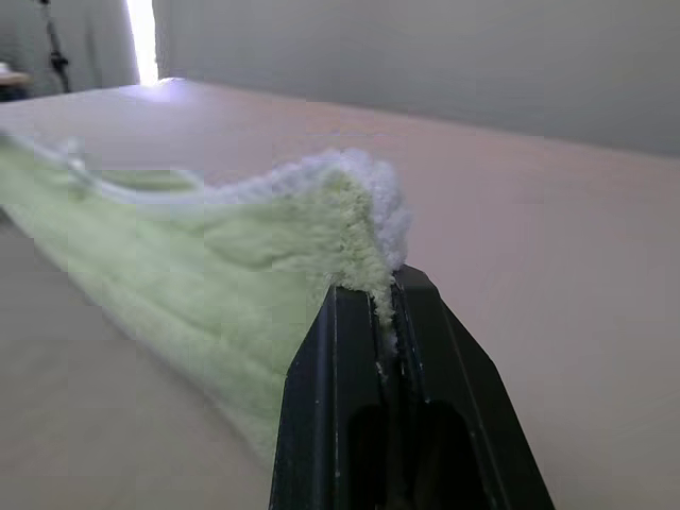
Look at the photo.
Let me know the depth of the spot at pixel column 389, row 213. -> 8.7 cm
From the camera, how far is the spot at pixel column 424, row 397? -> 6.0 cm
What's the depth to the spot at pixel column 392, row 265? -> 8.2 cm
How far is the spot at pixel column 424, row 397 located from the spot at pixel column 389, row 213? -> 4.0 cm
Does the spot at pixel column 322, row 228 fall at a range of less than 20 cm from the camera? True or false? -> True
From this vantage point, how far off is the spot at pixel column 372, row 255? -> 8.2 cm
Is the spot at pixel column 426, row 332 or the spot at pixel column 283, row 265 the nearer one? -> The spot at pixel column 426, row 332
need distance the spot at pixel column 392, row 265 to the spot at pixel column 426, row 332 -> 1.8 cm
